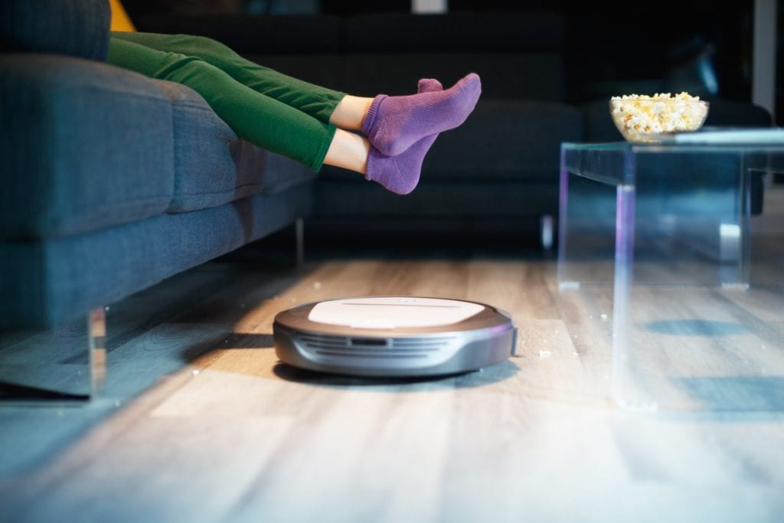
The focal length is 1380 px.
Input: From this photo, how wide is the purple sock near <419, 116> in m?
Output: 0.07 metres.
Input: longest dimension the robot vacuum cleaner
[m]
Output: 0.37 metres.
